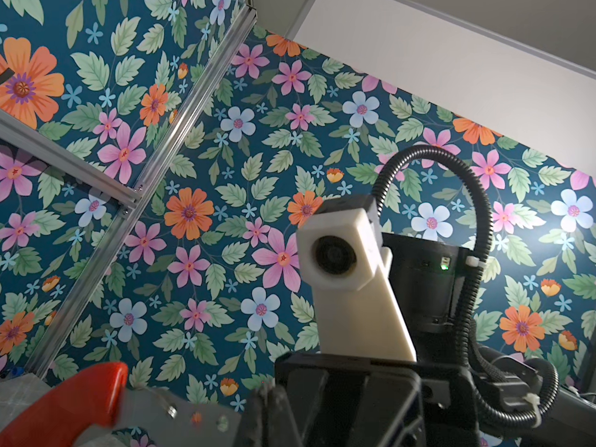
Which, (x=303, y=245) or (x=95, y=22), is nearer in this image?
(x=303, y=245)

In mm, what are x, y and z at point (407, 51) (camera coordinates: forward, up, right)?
(861, 417, 277)

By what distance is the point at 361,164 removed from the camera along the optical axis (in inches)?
30.18

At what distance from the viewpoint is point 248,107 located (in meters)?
0.79

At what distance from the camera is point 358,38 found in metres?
0.87

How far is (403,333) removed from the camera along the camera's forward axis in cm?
17.2

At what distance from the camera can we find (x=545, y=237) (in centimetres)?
74.7

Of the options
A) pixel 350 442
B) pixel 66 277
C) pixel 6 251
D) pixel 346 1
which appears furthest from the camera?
pixel 346 1

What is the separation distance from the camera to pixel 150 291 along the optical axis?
70.1 cm

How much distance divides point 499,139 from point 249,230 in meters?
0.61

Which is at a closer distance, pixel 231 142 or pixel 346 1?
pixel 231 142

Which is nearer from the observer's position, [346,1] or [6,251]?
[6,251]

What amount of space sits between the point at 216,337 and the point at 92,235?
0.34 m

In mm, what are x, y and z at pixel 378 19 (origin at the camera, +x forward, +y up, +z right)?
(886, 515, 210)

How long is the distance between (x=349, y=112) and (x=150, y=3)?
1.540 ft

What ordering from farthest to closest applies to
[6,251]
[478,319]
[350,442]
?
1. [478,319]
2. [6,251]
3. [350,442]

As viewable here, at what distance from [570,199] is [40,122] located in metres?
1.03

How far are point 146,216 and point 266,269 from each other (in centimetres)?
31.0

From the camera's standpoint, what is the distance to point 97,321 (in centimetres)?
68.4

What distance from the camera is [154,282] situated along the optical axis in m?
0.70

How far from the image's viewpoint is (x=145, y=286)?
702 mm

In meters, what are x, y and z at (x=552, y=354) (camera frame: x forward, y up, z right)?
(0.706, -0.251, 0.515)

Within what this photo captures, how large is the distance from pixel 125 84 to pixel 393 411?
24.63 inches
